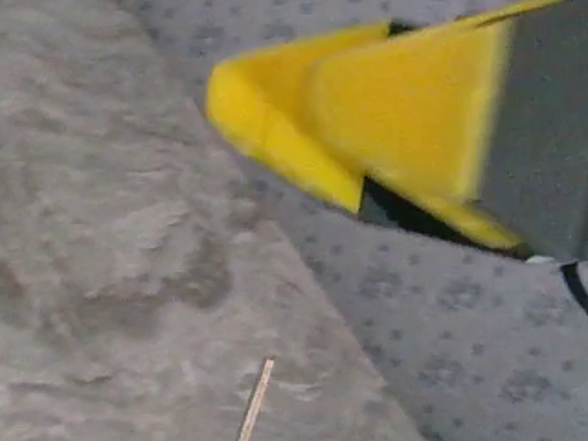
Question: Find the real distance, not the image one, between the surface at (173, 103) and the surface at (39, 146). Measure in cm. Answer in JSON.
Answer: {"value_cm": 24.3}

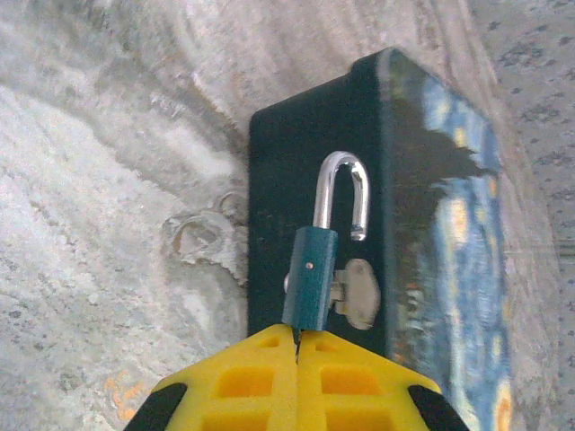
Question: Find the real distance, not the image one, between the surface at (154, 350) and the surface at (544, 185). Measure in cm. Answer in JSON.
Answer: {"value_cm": 75.9}

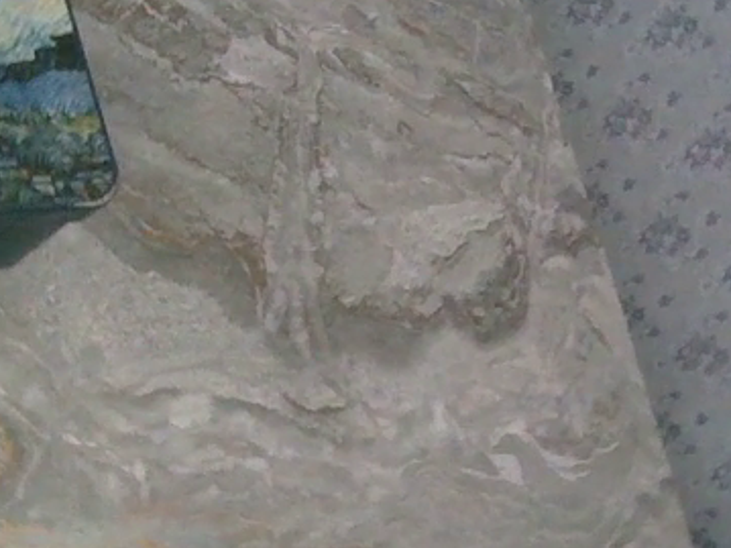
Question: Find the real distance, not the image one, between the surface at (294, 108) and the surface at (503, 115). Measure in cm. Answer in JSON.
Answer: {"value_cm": 22.8}

